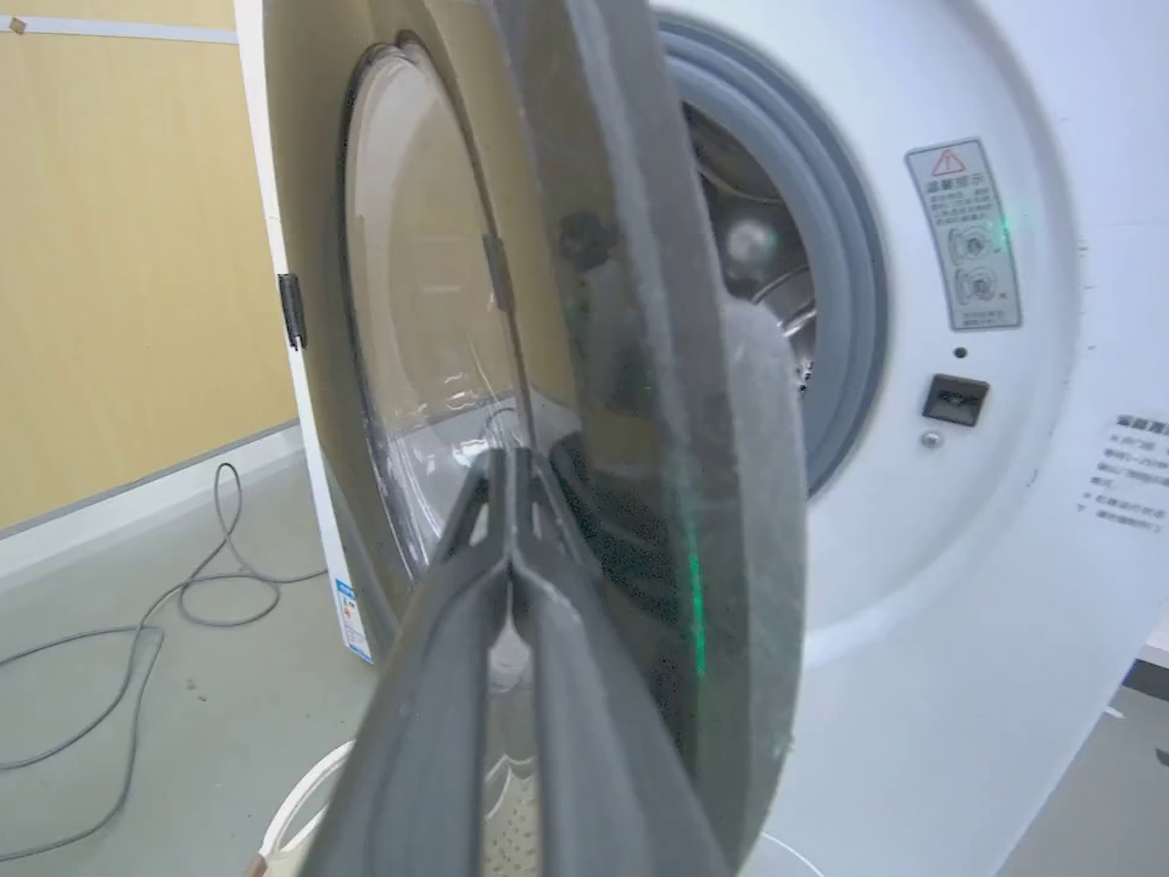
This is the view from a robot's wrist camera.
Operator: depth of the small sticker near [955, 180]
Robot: 24.6 centimeters.
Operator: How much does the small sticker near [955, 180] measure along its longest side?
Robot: It comes to about 8.2 centimeters.
